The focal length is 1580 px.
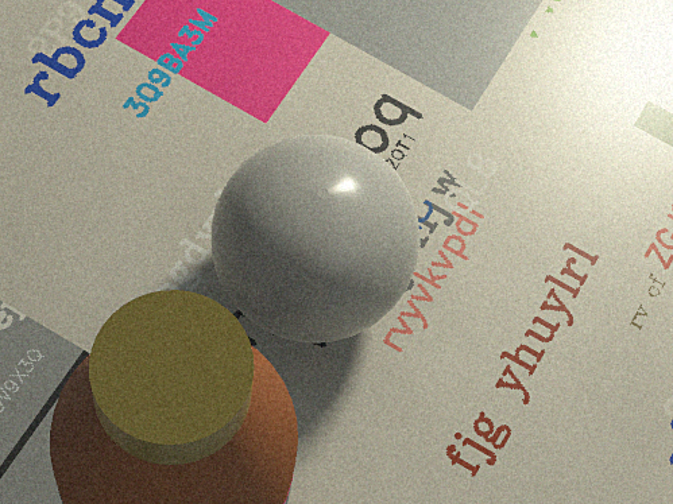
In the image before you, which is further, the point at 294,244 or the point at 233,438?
the point at 294,244

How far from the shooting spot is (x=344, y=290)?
40.6cm

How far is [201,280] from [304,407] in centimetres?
4.8

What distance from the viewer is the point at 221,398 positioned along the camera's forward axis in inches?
11.36

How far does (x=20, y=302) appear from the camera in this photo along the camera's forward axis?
17.56 inches

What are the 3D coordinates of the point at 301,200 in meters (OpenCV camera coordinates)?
(-0.009, -0.013, 0.403)

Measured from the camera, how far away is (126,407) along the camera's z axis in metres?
0.286

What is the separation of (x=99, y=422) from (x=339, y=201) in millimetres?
118

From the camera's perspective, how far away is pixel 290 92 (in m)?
0.480

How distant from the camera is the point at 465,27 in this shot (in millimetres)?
494

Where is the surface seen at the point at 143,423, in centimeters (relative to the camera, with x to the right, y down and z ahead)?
(-3.5, 3.1, 28.6)

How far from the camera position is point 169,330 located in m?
0.293

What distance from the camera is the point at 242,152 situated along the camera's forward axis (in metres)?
0.470

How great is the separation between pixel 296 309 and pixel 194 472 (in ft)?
0.362

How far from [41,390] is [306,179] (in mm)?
97
